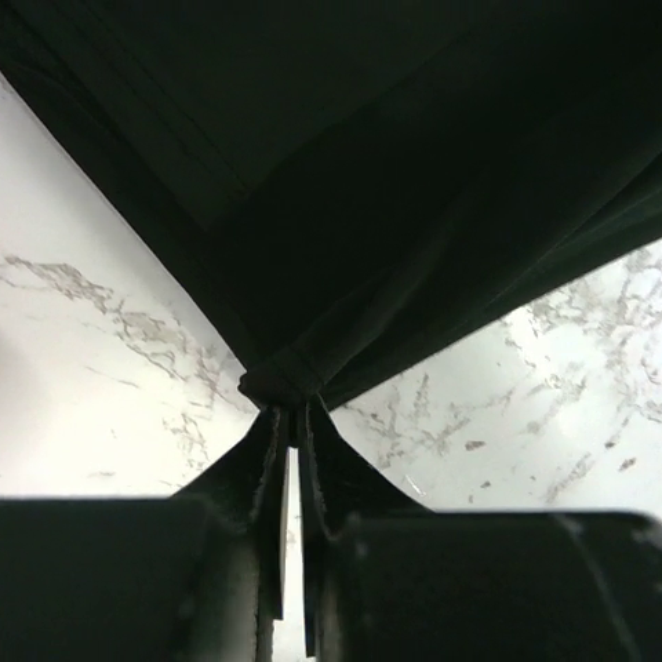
To bring the tool in line with the black cloth @ (363, 178), nudge it right.
The black cloth @ (363, 178) is at a depth of 7.0 in.
